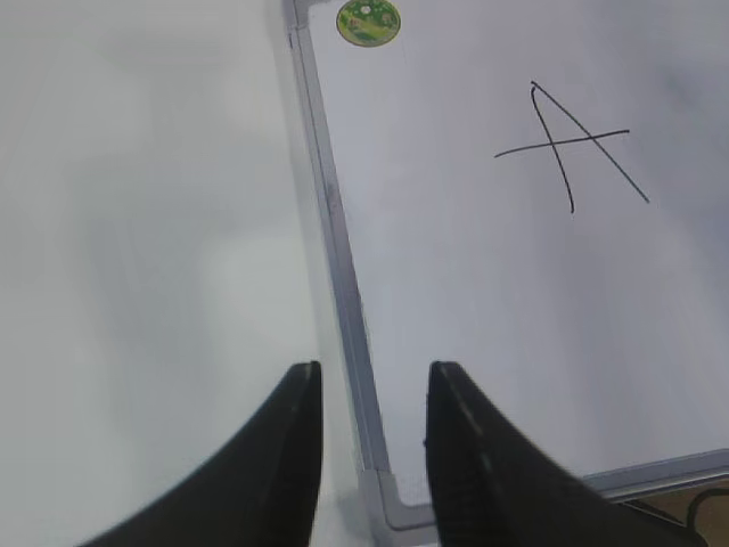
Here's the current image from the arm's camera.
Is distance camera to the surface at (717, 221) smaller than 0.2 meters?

nope

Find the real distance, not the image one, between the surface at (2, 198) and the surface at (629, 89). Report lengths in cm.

about 49.1 centimeters

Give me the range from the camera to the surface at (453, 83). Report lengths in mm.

about 458 millimeters

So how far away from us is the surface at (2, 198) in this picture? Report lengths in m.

about 0.415 meters

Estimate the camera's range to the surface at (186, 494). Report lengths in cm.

about 7.2 centimeters

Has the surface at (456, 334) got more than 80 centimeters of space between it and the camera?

nope

